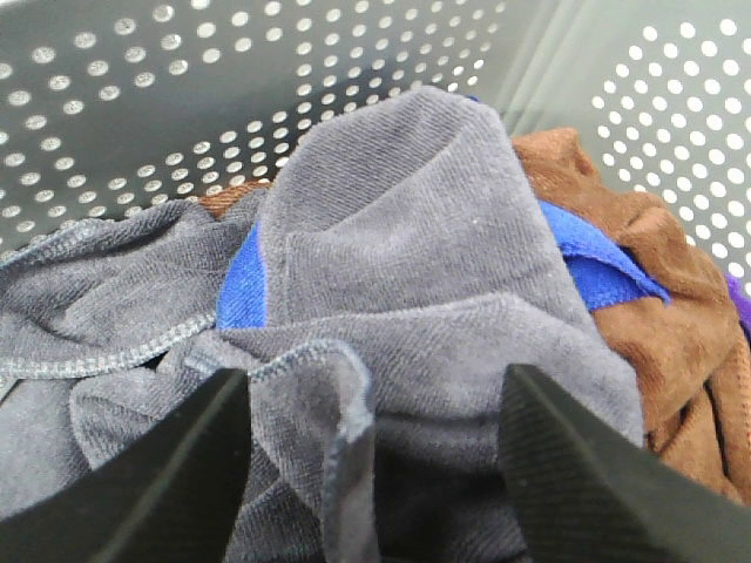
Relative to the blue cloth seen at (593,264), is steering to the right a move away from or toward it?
toward

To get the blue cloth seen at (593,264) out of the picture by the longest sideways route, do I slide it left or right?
left

